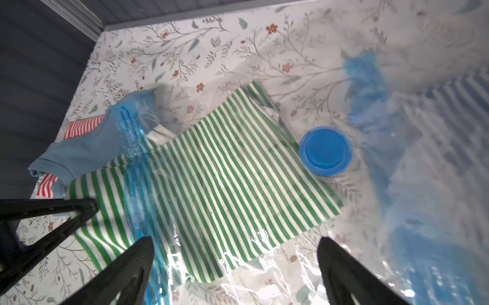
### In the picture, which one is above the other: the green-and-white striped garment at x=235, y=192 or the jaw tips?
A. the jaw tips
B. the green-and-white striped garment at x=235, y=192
B.

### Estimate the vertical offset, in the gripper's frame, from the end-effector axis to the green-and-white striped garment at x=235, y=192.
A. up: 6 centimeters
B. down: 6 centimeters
B.

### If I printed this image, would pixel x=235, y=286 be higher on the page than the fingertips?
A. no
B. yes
A.

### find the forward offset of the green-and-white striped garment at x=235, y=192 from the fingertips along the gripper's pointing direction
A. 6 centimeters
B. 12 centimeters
B.

